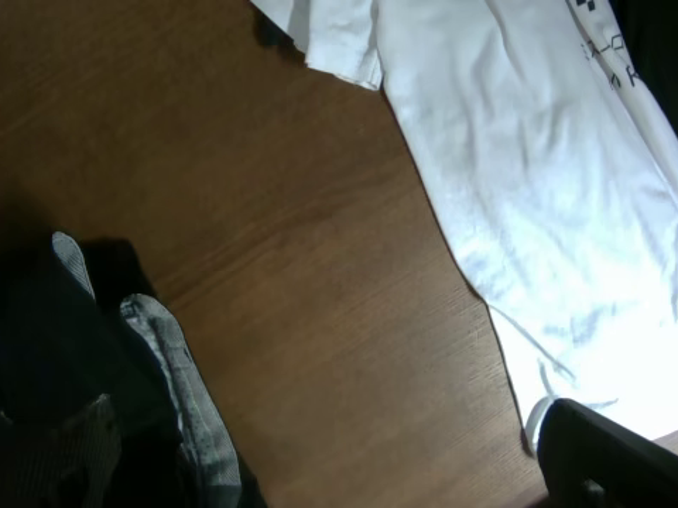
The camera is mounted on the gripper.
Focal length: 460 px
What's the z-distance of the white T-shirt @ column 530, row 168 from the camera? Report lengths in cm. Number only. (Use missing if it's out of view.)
36.3
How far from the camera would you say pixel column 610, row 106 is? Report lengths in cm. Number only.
36.1
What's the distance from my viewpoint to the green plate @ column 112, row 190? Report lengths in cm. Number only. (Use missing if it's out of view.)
missing
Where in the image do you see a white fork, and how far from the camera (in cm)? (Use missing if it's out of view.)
missing
